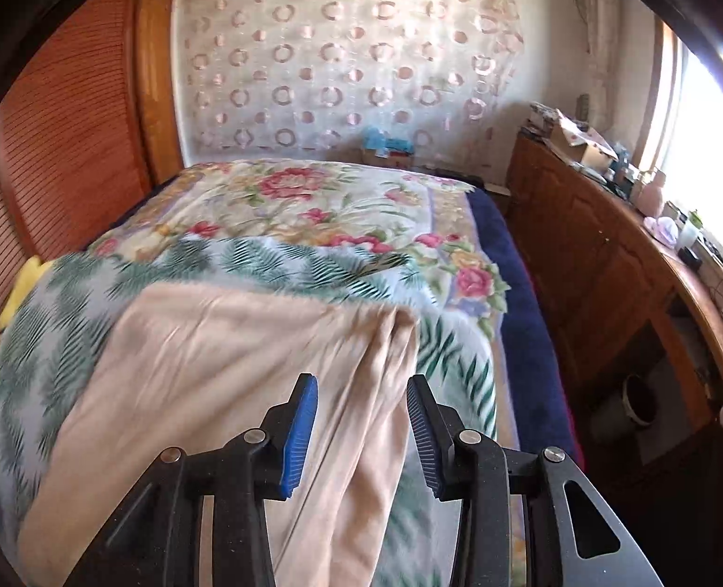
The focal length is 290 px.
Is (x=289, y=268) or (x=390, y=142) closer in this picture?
(x=289, y=268)

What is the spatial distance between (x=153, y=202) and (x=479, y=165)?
6.161 ft

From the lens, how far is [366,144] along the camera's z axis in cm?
162.5

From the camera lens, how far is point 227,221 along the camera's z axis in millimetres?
824

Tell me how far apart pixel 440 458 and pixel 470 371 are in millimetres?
129

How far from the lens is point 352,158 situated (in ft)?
5.873

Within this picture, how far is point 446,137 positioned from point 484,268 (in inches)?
51.63

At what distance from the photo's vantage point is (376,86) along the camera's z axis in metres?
1.466

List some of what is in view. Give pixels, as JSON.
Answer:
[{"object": "bin", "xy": [641, 402]}, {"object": "garment", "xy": [214, 365]}]

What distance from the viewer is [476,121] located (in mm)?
1505

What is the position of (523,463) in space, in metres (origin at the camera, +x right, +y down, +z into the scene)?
(0.047, 0.048, 0.063)

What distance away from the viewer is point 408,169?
1.583 m

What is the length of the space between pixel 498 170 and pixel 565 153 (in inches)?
25.82

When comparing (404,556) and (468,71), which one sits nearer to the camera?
(404,556)

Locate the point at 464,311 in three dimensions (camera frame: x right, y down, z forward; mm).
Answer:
(223, 38, 598)

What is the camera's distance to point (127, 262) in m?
0.252

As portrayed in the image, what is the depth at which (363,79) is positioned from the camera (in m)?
1.432

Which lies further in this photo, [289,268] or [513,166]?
[513,166]
